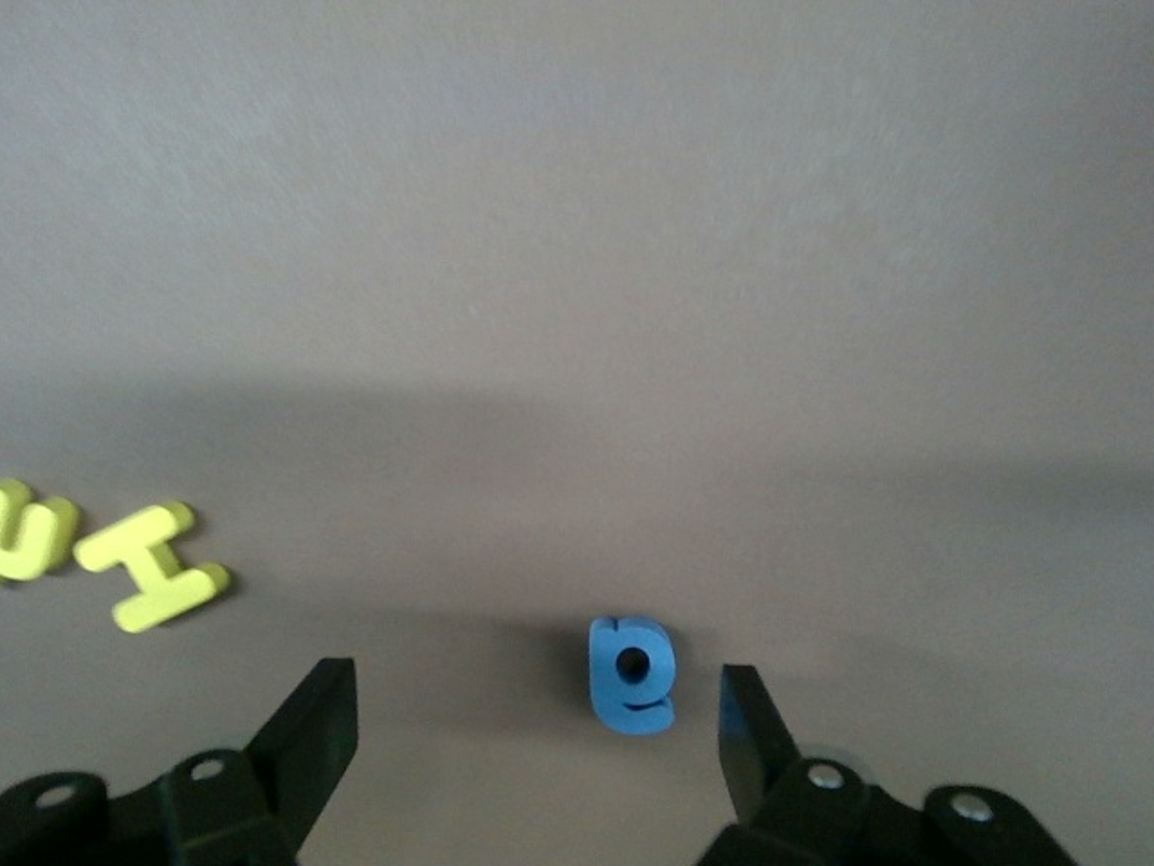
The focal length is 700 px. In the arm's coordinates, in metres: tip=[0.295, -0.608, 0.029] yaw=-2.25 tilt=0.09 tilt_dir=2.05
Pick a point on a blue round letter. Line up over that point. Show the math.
Blue round letter: pixel (630, 675)
Where the gripper would land: (551, 636)
Gap right in the image ≈ 0.023 m
Gap up in the image ≈ -0.010 m
Image right, in the arm's axes = (cos(yaw), sin(yaw)) = (cos(-2.25), sin(-2.25)) = (-0.628, -0.778)
Image up, in the arm's axes = (-sin(yaw), cos(yaw)) = (0.778, -0.628)
Move = gap right × image right + gap up × image up = 0.023 × (-0.628, -0.778) + (-0.010) × (0.778, -0.628) = (-0.022, -0.012) m
Target = tip + move = (0.295, -0.608) + (-0.022, -0.012) = (0.273, -0.620) m
Length of the move = √((-0.022)² + (-0.012)²) = 0.025 m
Lined up already (within 0.02 m)? 0.025 ≥ 0.02, so no
